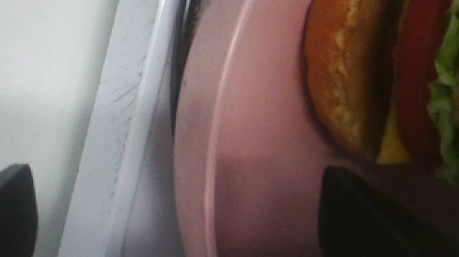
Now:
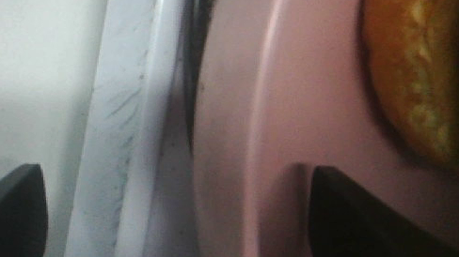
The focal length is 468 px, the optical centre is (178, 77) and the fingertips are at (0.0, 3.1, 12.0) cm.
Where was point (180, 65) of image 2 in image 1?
[168, 68]
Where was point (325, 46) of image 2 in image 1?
[275, 60]
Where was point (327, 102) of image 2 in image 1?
[274, 102]
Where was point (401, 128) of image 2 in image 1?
[327, 124]
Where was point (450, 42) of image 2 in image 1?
[361, 63]
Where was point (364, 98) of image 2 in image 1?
[303, 101]
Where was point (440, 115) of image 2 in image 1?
[353, 115]
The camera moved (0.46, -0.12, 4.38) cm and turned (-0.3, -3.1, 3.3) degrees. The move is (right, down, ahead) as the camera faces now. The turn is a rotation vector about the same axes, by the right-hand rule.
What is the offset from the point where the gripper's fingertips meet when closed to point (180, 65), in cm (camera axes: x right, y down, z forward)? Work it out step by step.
Match in image 1: (168, 68)
Lens distortion: small
Without the rotation = (168, 68) rotated by (0.3, 3.1, -3.3) degrees = (193, 65)
Disparity in x = 193 − 180 = 13 px
Pixels from centre = 193 − 178 = 15 px
Depth = (focal length × move right − pixels from centre × move ahead) ÷ disparity = (468 × 0.46 − 15 × 4.38) ÷ 13 = (215.28 − 65.7) ÷ 13 = 149.58 ÷ 13 = 11.5 cm
Right of the camera = (x − centre x) × depth ÷ focal length = (180 − 178) × 11.5 ÷ 468 = 0.0 cm
Down from the camera = (y − centre y) × depth ÷ focal length = (65 − 77) × 11.5 ÷ 468 = -0.3 cm
From the fingertips = (right, down, depth) − fingertips = (0.0, -0.3, 11.5) − (0.0, 3.1, 12.0) = (0.0, -3.4, -0.5) cm
Would closing now pinch that exact spot? no
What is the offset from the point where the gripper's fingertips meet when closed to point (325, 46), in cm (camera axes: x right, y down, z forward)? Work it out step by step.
Match in image 1: (275, 60)
Lens distortion: small
Without the rotation = (275, 60) rotated by (0.3, 3.1, -3.3) degrees = (301, 51)
Disparity in x = 301 − 325 = -24 px
Pixels from centre = 301 − 178 = 123 px
Depth = (focal length × move right − pixels from centre × move ahead) ÷ disparity = (468 × 0.46 − 123 × 4.38) ÷ (-24) = (215.28 − 538.74) ÷ (-24) = -323.46 ÷ (-24) = 13.5 cm
Right of the camera = (x − centre x) × depth ÷ focal length = (325 − 178) × 13.5 ÷ 468 = 4.2 cm
Down from the camera = (y − centre y) × depth ÷ focal length = (46 − 77) × 13.5 ÷ 468 = -0.9 cm
From the fingertips = (right, down, depth) − fingertips = (4.2, -0.9, 13.5) − (0.0, 3.1, 12.0) = (4.2, -4.0, 1.5) cm
Would closing now pinch that exact spot? no
